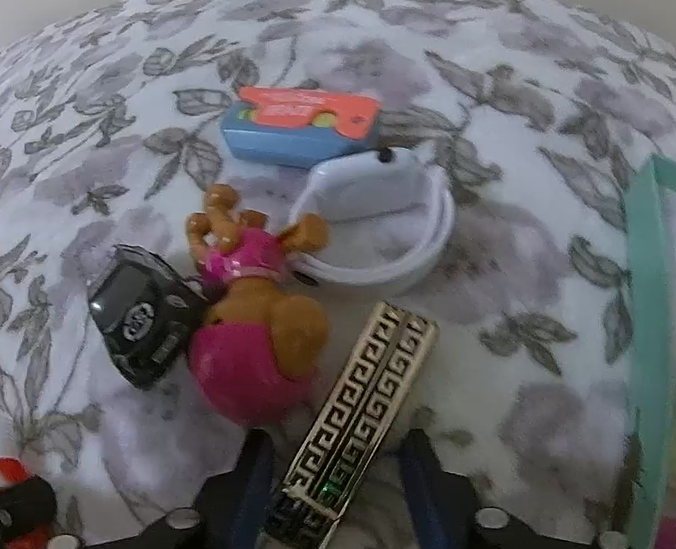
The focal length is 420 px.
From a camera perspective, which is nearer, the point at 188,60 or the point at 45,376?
the point at 45,376

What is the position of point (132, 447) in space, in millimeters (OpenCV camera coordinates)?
(-75, 61, 128)

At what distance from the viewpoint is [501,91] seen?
19.5cm

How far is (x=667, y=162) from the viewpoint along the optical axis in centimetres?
12.9

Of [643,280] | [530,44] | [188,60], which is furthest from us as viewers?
[188,60]

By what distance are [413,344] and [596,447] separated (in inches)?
2.92

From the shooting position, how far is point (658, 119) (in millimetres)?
182

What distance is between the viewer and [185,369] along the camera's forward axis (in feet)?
0.461

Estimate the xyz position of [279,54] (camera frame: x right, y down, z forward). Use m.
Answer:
(-0.036, -0.141, 0.235)

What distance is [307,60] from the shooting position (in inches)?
8.93

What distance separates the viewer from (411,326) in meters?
0.124

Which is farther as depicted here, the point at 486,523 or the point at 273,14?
the point at 273,14

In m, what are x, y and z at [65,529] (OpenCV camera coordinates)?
(-0.108, 0.095, 0.113)

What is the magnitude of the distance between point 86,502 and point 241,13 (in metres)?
0.341

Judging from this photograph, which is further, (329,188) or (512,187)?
(512,187)

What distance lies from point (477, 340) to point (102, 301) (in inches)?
4.77

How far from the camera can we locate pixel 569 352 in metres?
0.128

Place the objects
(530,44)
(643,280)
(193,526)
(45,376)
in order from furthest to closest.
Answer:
(530,44), (45,376), (643,280), (193,526)

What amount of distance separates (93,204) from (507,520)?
0.224m

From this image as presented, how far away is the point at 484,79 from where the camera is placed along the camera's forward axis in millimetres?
201

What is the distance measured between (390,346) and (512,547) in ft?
0.230

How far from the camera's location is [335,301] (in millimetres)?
146

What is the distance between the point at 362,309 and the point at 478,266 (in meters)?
0.046
